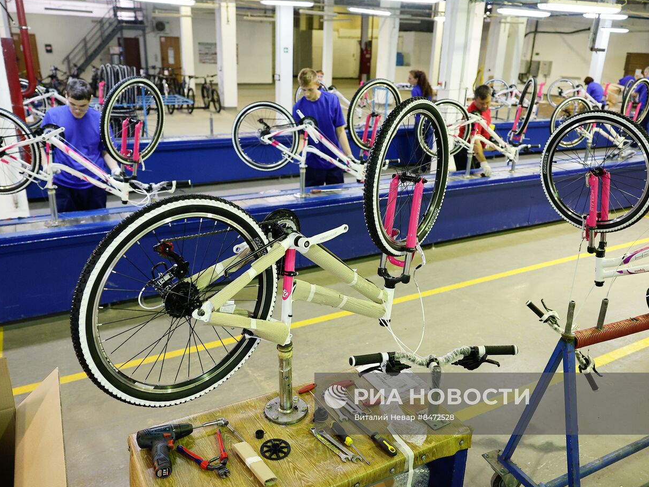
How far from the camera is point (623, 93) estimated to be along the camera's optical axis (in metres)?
8.81

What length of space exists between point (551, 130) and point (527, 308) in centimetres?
492

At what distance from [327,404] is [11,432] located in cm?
124

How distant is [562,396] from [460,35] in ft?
15.6

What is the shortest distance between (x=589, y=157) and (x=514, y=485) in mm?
7275

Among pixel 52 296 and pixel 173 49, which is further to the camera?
pixel 173 49

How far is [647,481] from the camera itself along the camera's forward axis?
2.57m

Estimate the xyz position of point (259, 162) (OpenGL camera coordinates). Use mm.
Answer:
(-1003, 1260, -7944)

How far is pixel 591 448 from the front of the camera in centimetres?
281

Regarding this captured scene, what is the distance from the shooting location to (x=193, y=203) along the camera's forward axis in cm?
157

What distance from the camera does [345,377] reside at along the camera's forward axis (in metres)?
2.23

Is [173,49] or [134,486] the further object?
[173,49]

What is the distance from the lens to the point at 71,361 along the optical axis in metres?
3.38

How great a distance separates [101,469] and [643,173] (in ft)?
23.5

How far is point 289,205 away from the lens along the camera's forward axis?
451 cm

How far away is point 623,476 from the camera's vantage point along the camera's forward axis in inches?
102

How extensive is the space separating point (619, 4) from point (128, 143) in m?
6.19

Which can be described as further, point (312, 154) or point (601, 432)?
point (312, 154)

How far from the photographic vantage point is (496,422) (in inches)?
117

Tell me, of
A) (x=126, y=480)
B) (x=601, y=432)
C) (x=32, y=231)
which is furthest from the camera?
(x=32, y=231)

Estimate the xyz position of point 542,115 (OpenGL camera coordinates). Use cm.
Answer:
(606, 356, -1441)

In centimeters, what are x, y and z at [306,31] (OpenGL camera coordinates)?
(-84, 968, -2342)

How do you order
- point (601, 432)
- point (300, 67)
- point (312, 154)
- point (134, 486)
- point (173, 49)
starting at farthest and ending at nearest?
point (300, 67), point (173, 49), point (312, 154), point (601, 432), point (134, 486)
